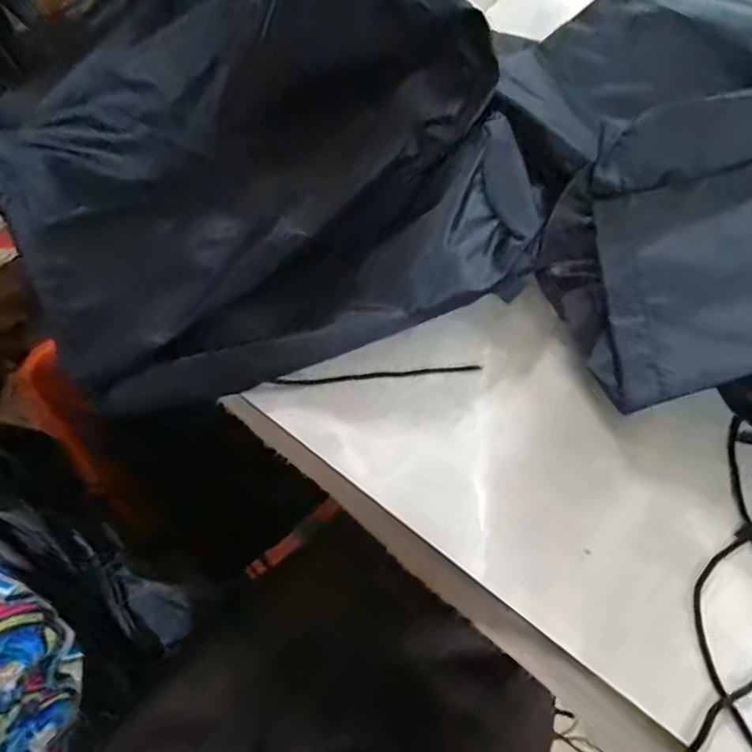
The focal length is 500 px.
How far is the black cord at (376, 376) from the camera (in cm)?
41.0
